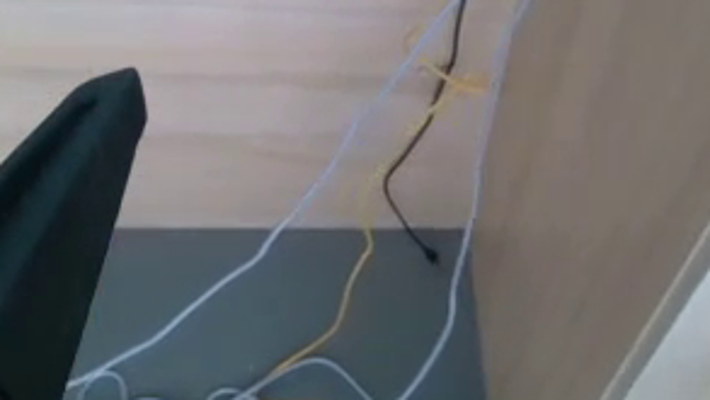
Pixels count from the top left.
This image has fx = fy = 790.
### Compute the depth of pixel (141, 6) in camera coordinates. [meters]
0.919 m

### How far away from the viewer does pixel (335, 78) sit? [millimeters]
1000 mm

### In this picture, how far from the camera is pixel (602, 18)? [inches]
25.9 in

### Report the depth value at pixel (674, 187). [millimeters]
541 mm

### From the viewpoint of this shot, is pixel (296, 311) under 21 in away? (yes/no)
No

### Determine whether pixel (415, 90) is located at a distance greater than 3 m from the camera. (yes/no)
No

